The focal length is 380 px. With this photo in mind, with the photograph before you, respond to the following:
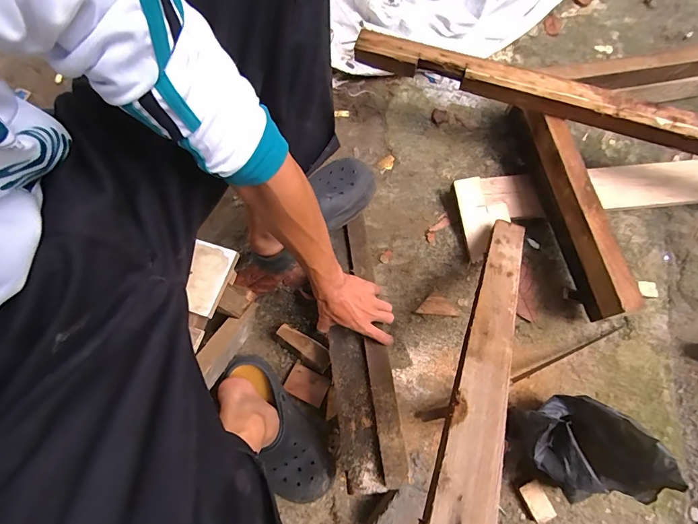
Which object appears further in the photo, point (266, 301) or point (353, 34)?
point (353, 34)

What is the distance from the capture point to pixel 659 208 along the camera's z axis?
33.00 inches

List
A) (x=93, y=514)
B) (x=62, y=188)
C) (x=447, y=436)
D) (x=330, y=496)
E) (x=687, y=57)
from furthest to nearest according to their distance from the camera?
(x=687, y=57)
(x=330, y=496)
(x=447, y=436)
(x=62, y=188)
(x=93, y=514)

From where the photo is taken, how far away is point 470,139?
89.5 cm

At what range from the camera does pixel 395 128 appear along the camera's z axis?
0.912 m

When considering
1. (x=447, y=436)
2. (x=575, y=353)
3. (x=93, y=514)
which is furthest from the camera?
(x=575, y=353)

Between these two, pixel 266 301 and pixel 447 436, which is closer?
pixel 447 436

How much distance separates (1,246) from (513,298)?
1.955 feet

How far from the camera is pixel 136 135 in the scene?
1.355 feet

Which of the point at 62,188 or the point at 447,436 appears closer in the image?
the point at 62,188

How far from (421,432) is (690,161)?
0.843 m

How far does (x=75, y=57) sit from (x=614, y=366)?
2.992ft

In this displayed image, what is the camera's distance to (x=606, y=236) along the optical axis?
65.1cm

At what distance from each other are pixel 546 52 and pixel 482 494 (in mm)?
1077

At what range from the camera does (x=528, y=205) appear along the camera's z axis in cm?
82.2

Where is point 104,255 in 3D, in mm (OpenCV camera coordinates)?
(-215, -6, 335)

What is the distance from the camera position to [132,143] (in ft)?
1.350

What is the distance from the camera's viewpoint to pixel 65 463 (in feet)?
0.960

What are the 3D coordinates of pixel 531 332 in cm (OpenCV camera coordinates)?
(36.4, 14.0, 75.8)

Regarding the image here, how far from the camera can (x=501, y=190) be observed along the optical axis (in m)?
0.837

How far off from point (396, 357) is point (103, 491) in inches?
21.37

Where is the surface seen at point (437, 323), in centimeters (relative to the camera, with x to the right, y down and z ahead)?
(17.7, 12.4, 76.4)

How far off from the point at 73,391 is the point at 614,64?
1.058 m
